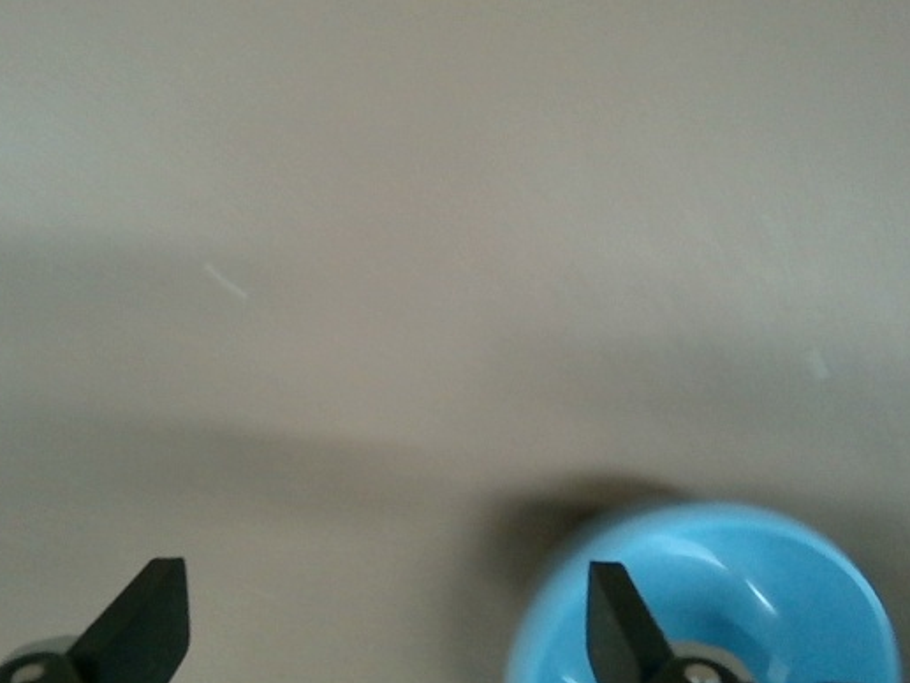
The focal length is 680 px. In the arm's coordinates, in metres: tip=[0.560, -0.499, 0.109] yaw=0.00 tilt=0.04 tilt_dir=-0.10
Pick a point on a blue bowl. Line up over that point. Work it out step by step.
Blue bowl: at (734, 578)
Going straight down, the gripper lands at: (393, 474)
Offset right in the image ≈ 0.132 m
Offset up in the image ≈ -0.041 m
Image right, in the arm's axes = (cos(yaw), sin(yaw)) = (cos(0.00), sin(0.00)) = (1.000, 0.000)
Image up, in the arm's axes = (-sin(yaw), cos(yaw)) = (0.000, 1.000)
Move = offset right · image right + offset up · image up = 0.132 · (1.000, 0.000) + (-0.041) · (0.000, 1.000) = (0.132, -0.041) m
Target = tip + move = (0.560, -0.499) + (0.132, -0.041) = (0.692, -0.540) m
Distance to move = √(0.132² + (-0.041)²) = 0.138 m
Lined up to begin with (within 0.02 m)? 0.138 ≥ 0.02, so no
